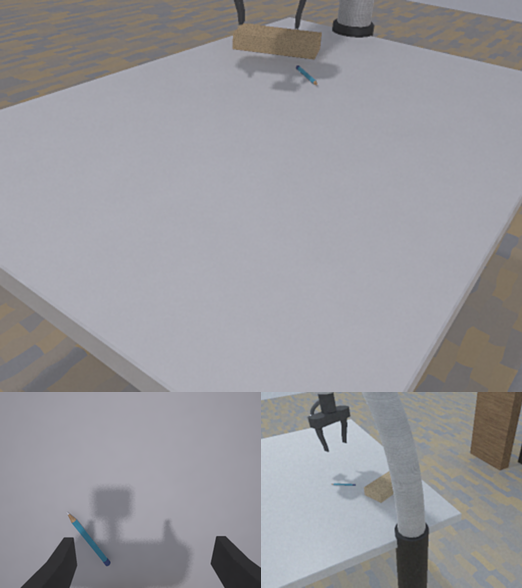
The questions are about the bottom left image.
Do you know how far the fingertips are from the pencil seen at (x=88, y=540)?

Approximately 130 mm.

